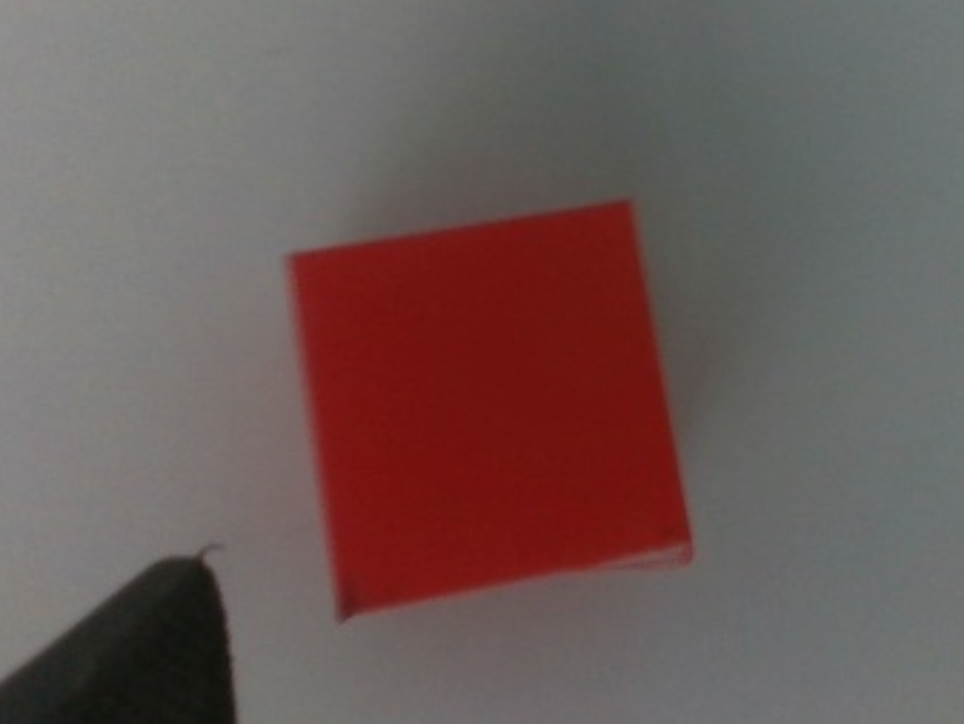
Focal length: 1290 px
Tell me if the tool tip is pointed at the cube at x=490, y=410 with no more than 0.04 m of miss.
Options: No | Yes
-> Yes
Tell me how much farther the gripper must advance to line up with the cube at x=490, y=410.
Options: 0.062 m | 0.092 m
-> 0.062 m
